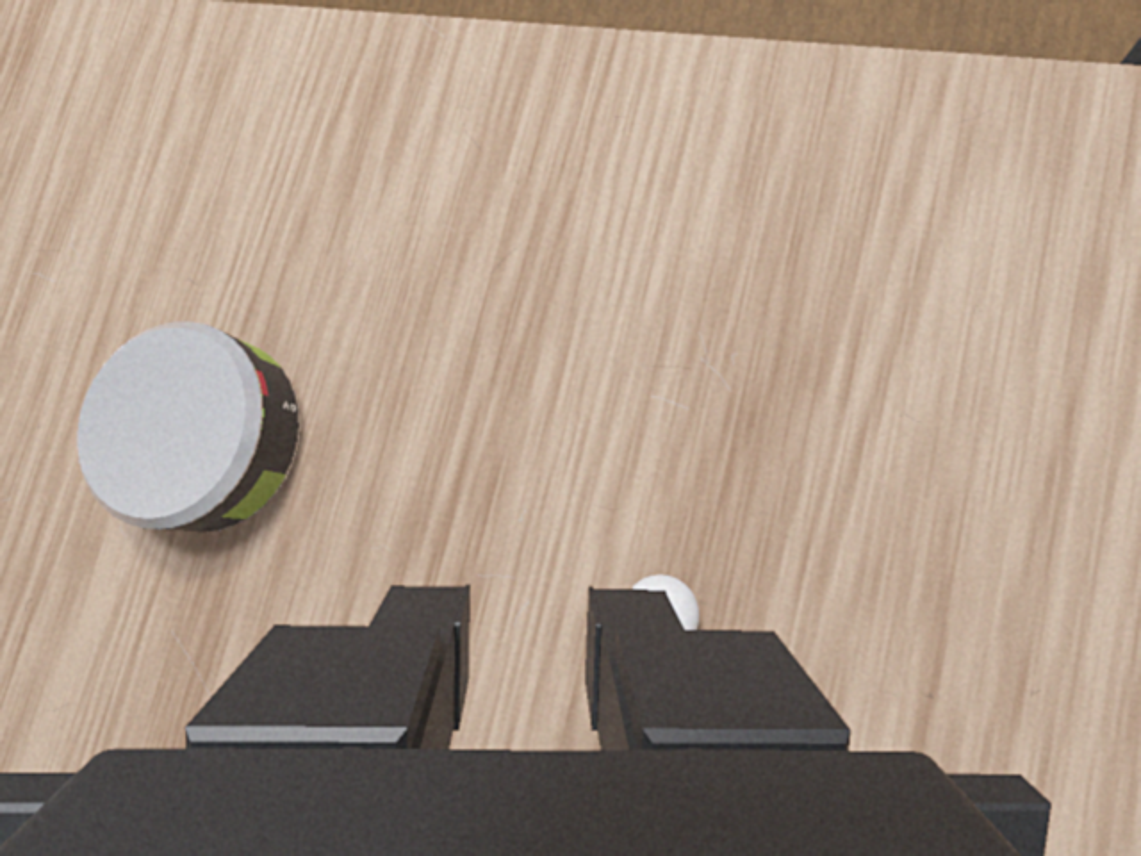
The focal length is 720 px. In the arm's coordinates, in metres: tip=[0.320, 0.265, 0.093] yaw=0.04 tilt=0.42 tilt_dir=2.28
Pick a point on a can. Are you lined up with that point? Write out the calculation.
Can: at (188, 430)
Spot straight below the gripper: (625, 600)
Gap right in the picture ~ -0.170 m
Gap up in the picture ~ 0.061 m
Picture right, in the arm's axes = (cos(yaw), sin(yaw)) = (cos(0.04), sin(0.04)) = (0.999, 0.040)
Picture up, in the arm's axes = (-sin(yaw), cos(yaw)) = (-0.040, 0.999)
Move = gap right * picture right + gap up * picture up = -0.170 * (0.999, 0.040) + 0.061 * (-0.040, 0.999) = (-0.172, 0.054) m
Goal = tip + move = (0.320, 0.265) + (-0.172, 0.054) = (0.148, 0.319) m
Length of the move = sqrt((-0.172)**2 + 0.054**2) = 0.180 m
Lined up (within 0.02 m)? 0.180 >= 0.02, so no
